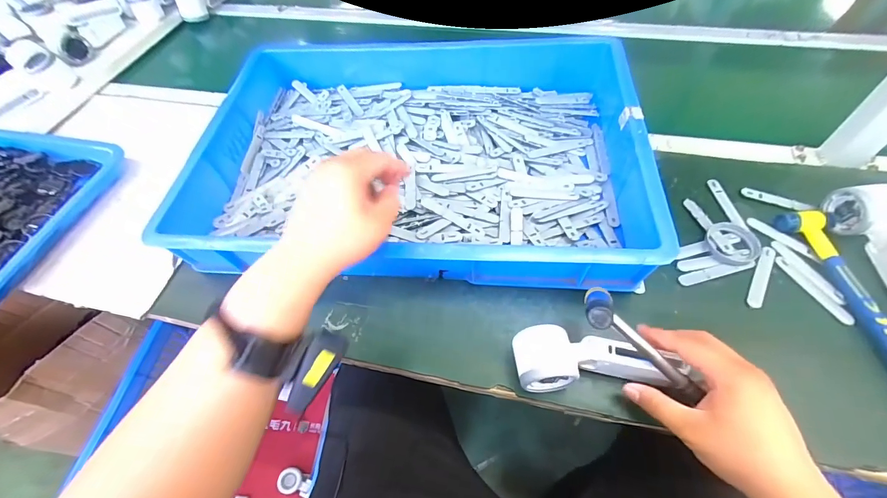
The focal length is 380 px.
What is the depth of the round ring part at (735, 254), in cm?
47.6
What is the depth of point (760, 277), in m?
0.451
